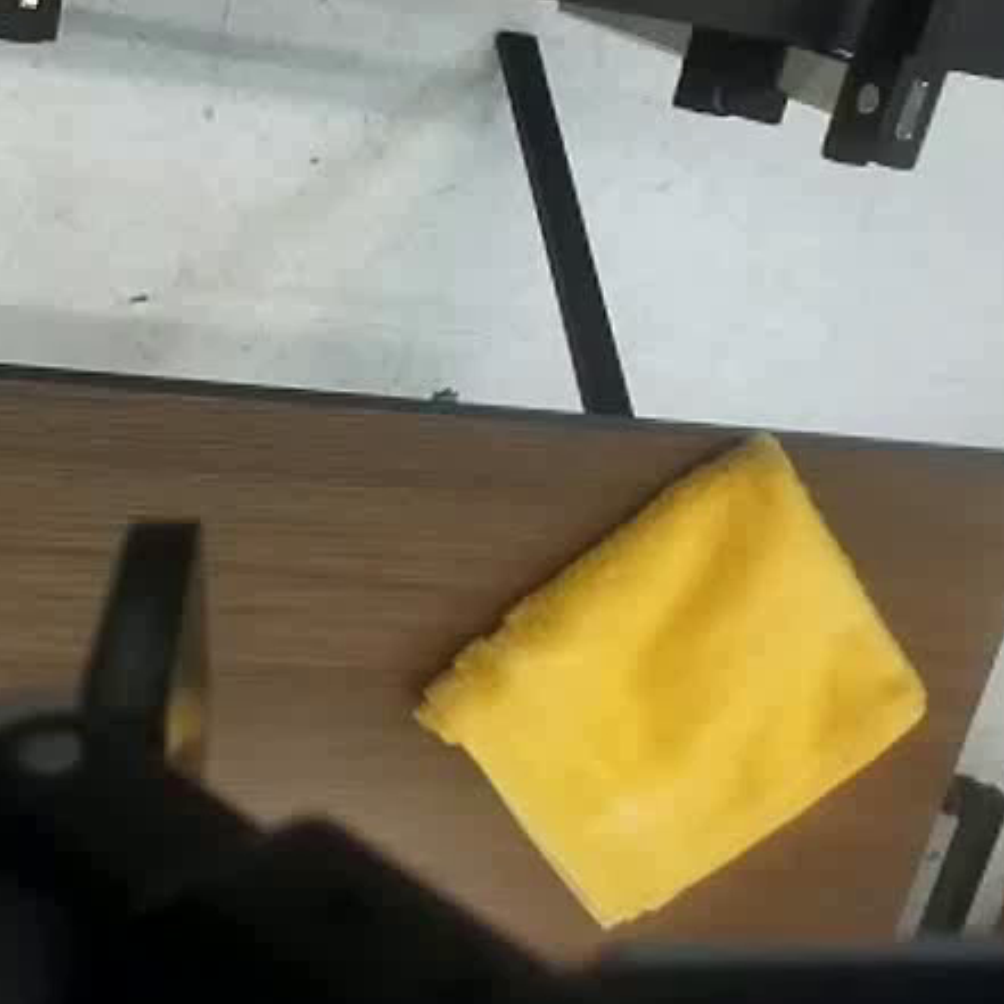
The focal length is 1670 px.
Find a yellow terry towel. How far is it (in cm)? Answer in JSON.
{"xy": [690, 684], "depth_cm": 68.6}
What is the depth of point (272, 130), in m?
1.279
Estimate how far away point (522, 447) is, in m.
0.626
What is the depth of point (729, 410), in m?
1.506
